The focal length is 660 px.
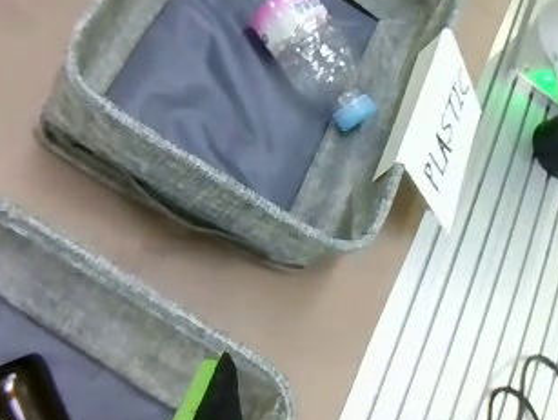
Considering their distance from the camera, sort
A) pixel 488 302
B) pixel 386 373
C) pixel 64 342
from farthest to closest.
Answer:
pixel 488 302 → pixel 386 373 → pixel 64 342

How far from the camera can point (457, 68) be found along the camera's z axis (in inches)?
19.55

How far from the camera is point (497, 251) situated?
72.4 centimetres

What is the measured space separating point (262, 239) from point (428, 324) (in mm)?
313

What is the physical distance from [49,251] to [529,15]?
2.418 ft

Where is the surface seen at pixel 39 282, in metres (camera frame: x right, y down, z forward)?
(-0.148, 0.043, 0.386)

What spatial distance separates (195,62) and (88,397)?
25.3 centimetres

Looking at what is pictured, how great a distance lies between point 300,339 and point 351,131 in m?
0.165

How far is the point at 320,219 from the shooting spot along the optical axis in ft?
1.587

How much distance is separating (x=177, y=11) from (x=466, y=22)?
0.939ft

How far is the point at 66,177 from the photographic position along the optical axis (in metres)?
0.445

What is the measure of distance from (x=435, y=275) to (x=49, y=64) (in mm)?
443

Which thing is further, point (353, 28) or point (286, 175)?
point (353, 28)

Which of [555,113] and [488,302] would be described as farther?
[555,113]

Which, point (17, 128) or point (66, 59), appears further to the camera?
point (17, 128)

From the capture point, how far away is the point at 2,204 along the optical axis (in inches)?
12.67

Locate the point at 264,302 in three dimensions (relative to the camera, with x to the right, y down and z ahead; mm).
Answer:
(-11, 67, 472)

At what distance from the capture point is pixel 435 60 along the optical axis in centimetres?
47.1

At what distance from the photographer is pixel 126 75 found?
1.536 ft

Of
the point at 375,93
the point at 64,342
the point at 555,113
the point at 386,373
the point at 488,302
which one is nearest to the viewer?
the point at 64,342

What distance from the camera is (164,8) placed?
492 mm

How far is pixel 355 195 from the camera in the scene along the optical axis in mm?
477

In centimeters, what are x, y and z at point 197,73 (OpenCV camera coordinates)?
(-6.3, -10.2, 48.9)
